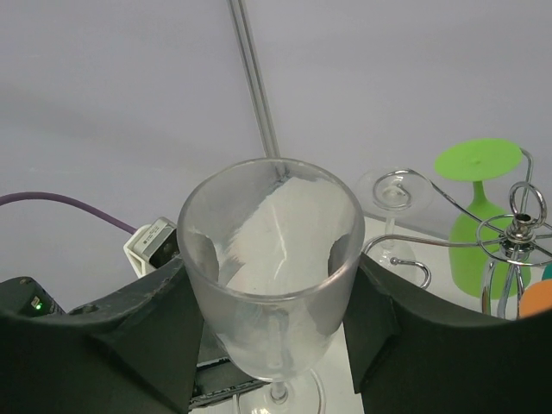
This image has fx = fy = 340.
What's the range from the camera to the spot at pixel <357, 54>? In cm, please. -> About 65.2 cm
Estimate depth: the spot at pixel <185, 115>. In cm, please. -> About 75.4 cm
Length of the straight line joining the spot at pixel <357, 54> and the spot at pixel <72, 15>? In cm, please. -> About 51.0 cm
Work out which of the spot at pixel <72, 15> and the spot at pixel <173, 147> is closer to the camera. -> The spot at pixel <72, 15>
